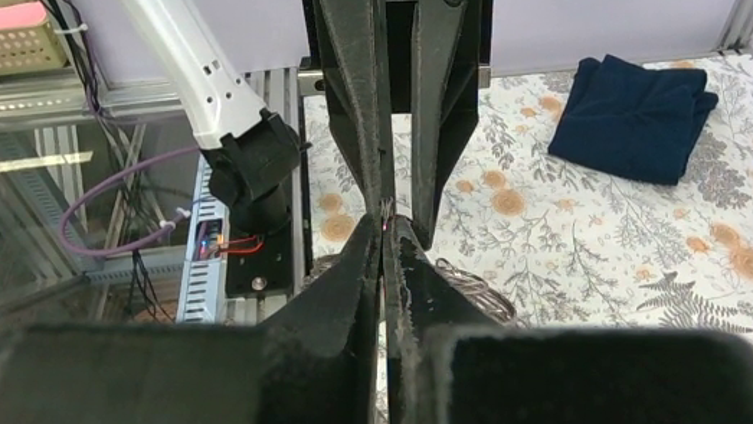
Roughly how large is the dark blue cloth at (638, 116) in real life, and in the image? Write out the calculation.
True size ≈ 16.9 cm
Opposite edges: (571, 96), (699, 135)
Size in pixels = √((699 − 571)² + (135 − 96)²) = 134 px
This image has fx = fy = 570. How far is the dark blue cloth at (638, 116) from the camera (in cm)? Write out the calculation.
Depth = focal length × true size / size in pixels = 570 × 16.9 / 134 = 71.9 cm
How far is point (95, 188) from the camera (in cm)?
68.7
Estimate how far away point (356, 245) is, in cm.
11.8
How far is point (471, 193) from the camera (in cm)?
67.9
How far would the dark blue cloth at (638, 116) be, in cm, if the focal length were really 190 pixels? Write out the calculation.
Depth = focal length × true size / size in pixels = 190 × 16.9 / 134 = 24.0 cm
